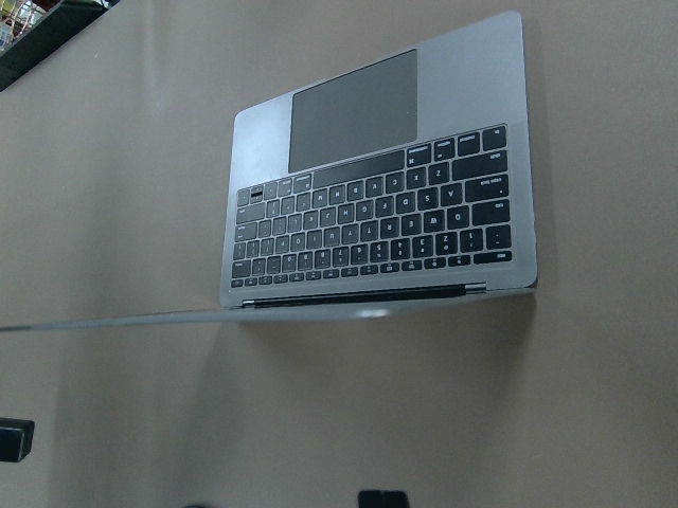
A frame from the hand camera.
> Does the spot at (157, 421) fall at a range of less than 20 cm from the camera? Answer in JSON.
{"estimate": false}
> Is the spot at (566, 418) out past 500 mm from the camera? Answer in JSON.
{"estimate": false}
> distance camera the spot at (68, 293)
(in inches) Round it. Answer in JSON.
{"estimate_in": 27}
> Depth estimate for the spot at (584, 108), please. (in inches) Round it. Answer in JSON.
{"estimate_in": 13}
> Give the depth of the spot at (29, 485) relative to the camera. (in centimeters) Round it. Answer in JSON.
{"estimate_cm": 65}
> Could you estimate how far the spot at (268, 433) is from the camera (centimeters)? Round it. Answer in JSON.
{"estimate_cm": 43}
